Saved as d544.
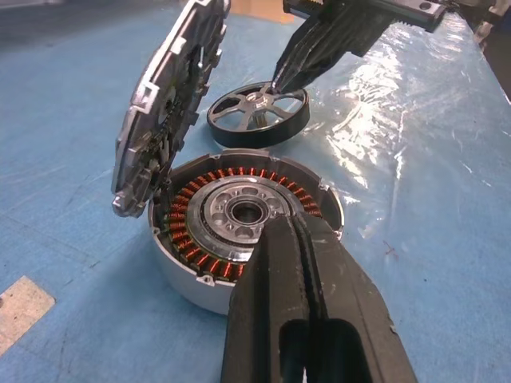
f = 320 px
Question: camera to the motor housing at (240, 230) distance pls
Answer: It's about 15 centimeters away.

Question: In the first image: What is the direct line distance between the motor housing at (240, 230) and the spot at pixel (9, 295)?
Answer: ~11 centimeters

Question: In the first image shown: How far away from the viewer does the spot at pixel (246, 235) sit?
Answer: About 15 centimeters.

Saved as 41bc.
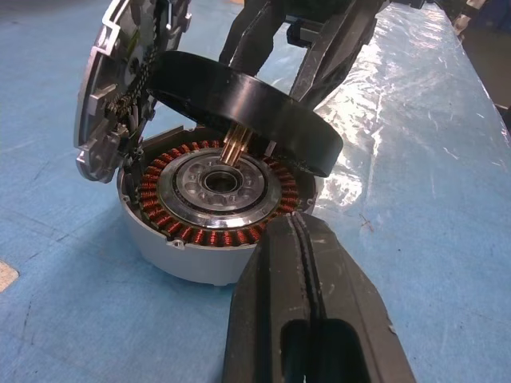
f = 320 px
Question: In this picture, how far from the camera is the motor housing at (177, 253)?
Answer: Roughly 12 centimeters.

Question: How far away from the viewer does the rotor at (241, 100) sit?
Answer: That's 10 centimeters.

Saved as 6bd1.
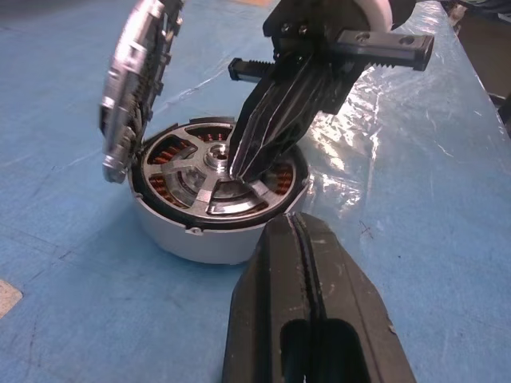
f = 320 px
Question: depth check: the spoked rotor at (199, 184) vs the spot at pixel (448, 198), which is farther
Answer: The spot at pixel (448, 198) is more distant.

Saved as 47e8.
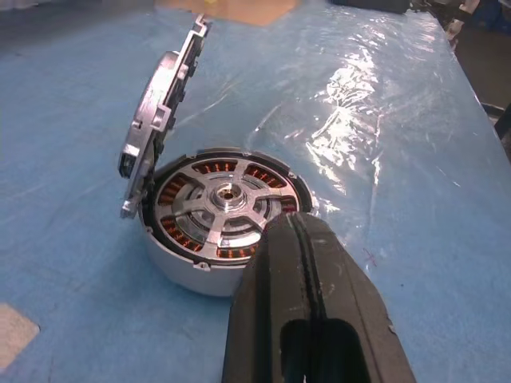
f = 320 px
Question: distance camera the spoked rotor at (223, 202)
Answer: Around 16 centimeters.

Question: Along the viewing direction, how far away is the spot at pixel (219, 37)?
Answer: 49 centimeters or so.

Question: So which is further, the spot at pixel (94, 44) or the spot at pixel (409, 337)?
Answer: The spot at pixel (94, 44) is farther.

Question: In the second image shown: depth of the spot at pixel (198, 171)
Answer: Its depth is about 15 centimeters.

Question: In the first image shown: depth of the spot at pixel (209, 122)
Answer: Maybe 25 centimeters.

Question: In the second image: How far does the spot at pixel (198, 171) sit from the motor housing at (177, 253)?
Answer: Around 5 centimeters.

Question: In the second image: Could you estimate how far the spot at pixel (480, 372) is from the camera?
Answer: The camera is 13 centimeters from the spot at pixel (480, 372).

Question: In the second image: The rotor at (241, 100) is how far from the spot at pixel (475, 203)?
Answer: approx 19 centimeters

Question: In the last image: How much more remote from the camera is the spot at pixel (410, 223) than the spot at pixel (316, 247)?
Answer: It's 14 centimeters deeper.

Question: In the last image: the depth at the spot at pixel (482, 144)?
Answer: Looks like 31 centimeters.

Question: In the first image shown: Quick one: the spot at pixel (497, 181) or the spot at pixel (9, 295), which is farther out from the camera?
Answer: The spot at pixel (497, 181) is deeper.

